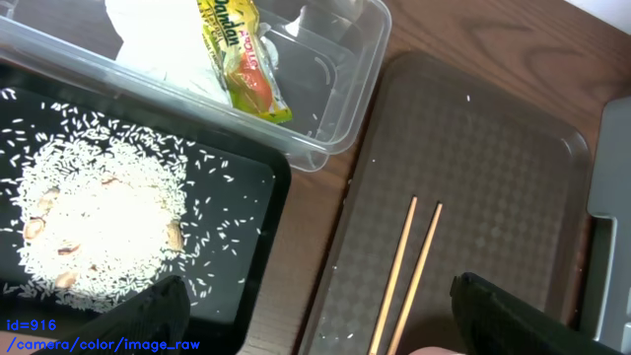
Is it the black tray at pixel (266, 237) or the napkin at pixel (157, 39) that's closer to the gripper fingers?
The black tray

